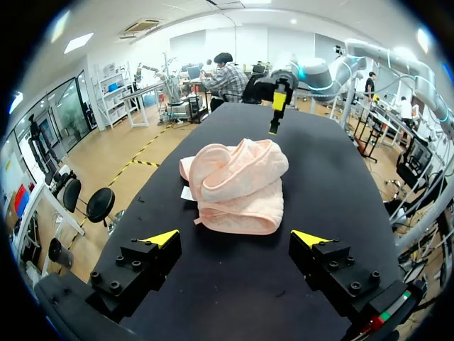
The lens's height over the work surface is 10.1 inches.
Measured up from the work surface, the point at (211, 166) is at 3.9 inches.
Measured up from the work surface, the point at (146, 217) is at 0.0 inches.
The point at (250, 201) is 2.0 inches above the work surface.
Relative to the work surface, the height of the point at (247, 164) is 4.0 inches.
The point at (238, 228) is 0.7 inches above the work surface.
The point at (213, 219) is 0.9 inches above the work surface.
